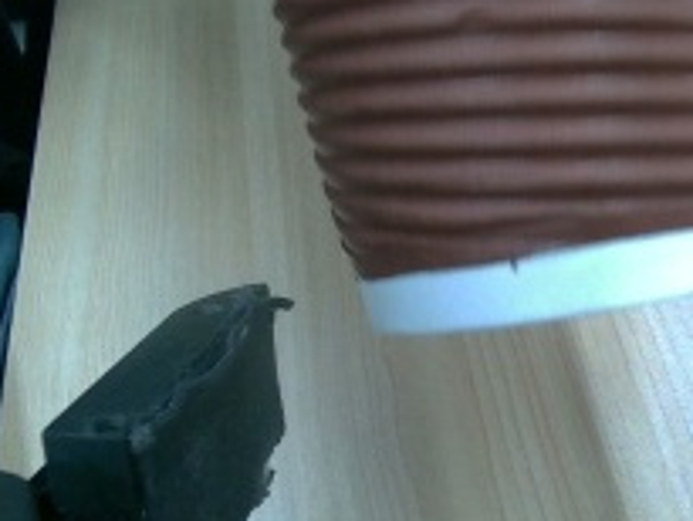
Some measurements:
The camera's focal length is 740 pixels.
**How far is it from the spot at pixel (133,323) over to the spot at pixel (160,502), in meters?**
Approximately 0.177 m.

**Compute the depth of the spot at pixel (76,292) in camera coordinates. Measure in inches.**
Approximately 10.0 in.

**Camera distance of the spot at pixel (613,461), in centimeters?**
Approximately 16.9 cm.

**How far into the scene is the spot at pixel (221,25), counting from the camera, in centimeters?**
Approximately 31.1 cm.

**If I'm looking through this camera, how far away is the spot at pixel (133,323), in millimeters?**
Approximately 239 mm.

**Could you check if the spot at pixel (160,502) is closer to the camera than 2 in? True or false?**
False.

